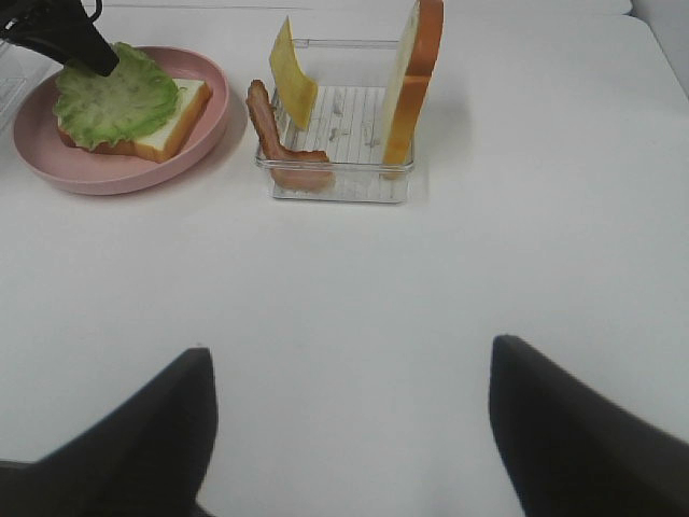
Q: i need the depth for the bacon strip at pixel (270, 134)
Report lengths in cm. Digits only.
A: 45.6
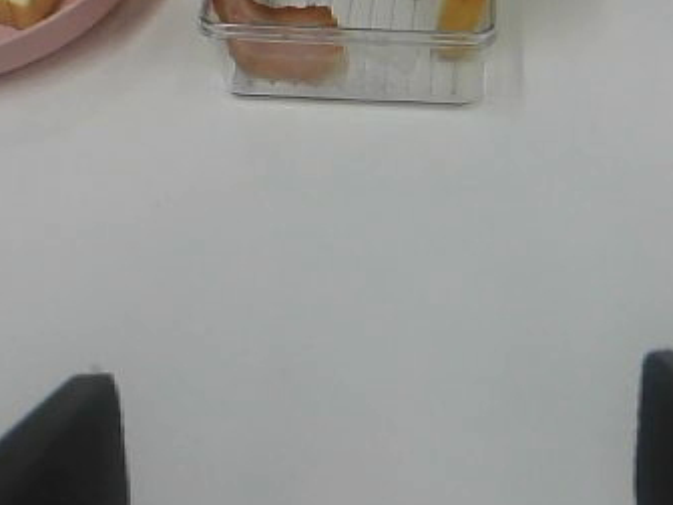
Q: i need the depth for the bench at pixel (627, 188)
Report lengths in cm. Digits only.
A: 43.5
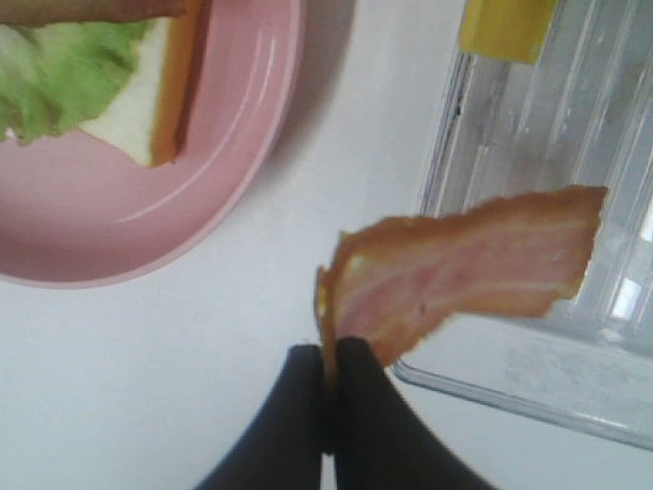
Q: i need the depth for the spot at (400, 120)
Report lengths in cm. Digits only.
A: 21.5
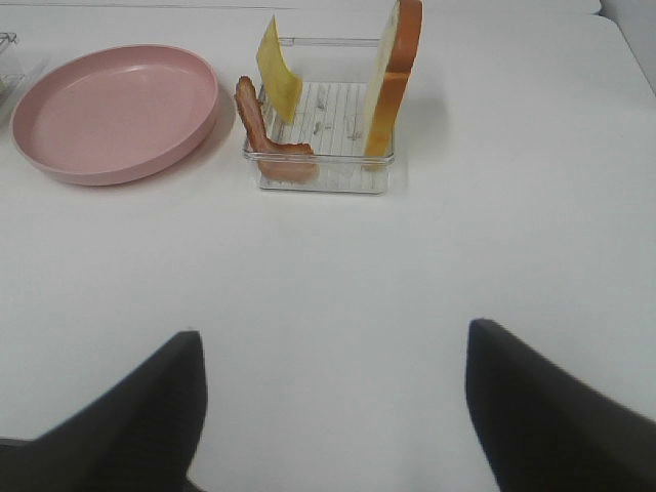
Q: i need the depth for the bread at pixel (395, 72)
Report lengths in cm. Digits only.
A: 41.1
